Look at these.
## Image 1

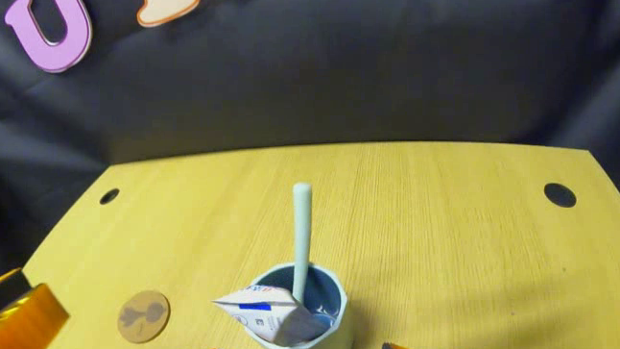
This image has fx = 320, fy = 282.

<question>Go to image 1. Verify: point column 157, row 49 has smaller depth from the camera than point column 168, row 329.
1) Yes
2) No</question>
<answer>2</answer>
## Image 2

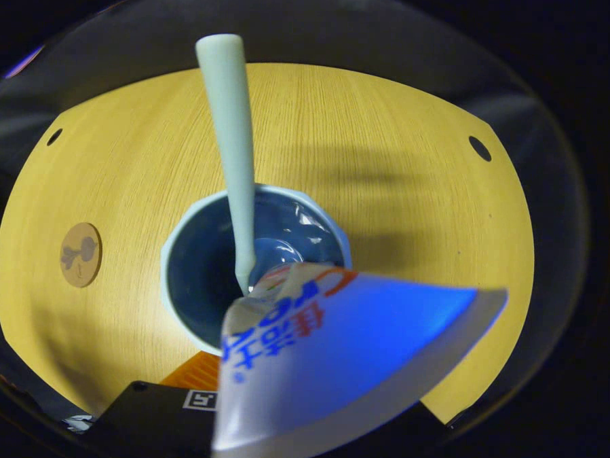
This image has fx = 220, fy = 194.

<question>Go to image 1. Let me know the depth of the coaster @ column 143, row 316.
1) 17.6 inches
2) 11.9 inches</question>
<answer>2</answer>
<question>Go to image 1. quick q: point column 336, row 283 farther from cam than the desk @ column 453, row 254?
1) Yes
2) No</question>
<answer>2</answer>
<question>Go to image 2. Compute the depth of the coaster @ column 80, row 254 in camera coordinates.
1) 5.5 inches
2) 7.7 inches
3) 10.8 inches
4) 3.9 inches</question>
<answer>1</answer>
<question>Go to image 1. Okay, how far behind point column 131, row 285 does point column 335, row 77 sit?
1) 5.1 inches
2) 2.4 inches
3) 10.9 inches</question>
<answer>1</answer>
